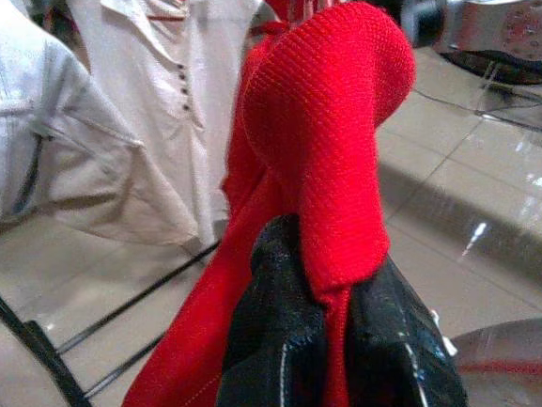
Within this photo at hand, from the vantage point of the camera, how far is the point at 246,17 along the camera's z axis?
2.112ft

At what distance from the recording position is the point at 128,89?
26.42 inches

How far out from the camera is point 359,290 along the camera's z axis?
0.060 m

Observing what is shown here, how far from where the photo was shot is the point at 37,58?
0.419m

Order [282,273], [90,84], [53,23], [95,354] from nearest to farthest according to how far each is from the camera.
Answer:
1. [282,273]
2. [90,84]
3. [53,23]
4. [95,354]

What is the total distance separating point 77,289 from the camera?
1056mm

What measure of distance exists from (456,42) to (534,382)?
361 millimetres

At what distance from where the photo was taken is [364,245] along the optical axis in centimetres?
6.2

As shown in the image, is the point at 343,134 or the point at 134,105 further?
the point at 134,105

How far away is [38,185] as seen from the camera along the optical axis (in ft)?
1.800

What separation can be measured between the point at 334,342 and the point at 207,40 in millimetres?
682

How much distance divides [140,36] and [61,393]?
77.0 cm

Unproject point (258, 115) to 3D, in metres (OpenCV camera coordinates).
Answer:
(-0.002, -0.018, 0.077)

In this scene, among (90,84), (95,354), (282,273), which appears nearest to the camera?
(282,273)

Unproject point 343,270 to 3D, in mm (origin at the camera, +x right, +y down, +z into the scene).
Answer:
(12, 11, 61)

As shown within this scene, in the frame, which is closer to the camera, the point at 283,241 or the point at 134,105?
the point at 283,241

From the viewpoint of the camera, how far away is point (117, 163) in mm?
550

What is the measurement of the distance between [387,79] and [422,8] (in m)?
0.264

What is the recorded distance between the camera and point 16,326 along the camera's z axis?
0.711m

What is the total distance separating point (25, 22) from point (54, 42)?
0.107 ft

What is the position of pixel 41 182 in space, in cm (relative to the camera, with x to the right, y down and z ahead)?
(-32.9, -3.0, 55.2)

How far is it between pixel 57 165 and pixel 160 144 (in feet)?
0.726

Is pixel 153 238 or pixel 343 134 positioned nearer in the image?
pixel 343 134
